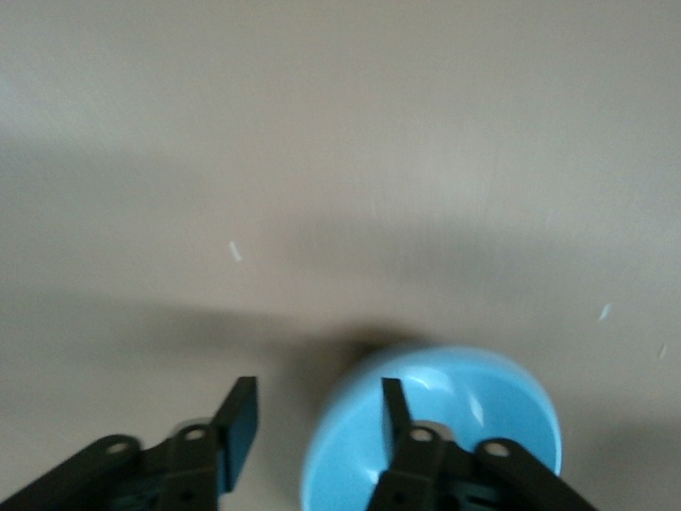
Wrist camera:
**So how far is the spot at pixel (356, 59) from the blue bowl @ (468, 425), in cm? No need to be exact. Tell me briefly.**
Looks like 21 centimetres.

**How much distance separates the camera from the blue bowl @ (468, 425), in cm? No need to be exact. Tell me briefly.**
Around 23 centimetres.

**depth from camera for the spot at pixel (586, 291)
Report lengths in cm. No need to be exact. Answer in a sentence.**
I'd say 25 centimetres.

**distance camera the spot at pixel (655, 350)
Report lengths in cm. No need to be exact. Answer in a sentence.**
The camera is 26 centimetres from the spot at pixel (655, 350).

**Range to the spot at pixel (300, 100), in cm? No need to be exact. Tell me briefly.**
Looks like 21 centimetres.

